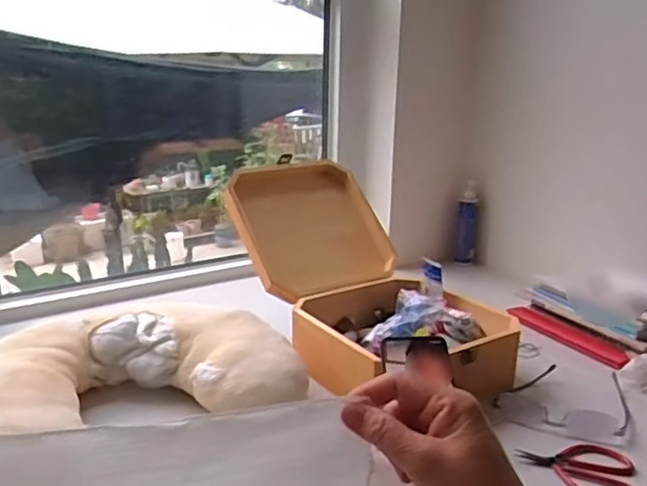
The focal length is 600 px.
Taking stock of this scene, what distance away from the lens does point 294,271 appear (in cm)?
104.0

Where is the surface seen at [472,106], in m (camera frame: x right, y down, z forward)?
(0.316, -0.290, 1.337)

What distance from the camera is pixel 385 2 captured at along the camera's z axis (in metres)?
1.16

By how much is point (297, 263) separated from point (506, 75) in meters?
0.59

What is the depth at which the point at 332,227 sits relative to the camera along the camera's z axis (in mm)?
1057

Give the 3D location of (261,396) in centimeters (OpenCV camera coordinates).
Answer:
(-7.1, 17.5, 67.7)

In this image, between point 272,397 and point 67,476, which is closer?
point 67,476

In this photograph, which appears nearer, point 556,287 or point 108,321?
point 108,321

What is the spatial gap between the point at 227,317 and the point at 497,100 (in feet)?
2.54

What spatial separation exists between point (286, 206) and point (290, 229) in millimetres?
42

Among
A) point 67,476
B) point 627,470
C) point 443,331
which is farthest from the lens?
point 443,331

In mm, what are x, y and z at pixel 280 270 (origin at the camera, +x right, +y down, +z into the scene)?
(-74, 47, 1032)

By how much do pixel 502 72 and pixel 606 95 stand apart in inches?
8.33

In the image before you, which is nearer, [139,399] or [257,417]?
[257,417]

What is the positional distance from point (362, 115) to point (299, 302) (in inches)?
22.51

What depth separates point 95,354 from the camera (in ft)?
2.47

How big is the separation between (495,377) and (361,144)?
0.66 meters

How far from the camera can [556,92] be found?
1.20 m

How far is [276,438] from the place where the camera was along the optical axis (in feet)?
1.20

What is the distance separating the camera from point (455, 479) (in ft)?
1.12

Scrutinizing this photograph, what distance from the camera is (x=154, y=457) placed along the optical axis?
343 millimetres

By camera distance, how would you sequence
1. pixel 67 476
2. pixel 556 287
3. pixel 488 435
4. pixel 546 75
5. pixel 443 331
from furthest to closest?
pixel 546 75 > pixel 556 287 > pixel 443 331 > pixel 488 435 > pixel 67 476

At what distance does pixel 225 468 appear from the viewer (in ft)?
1.18
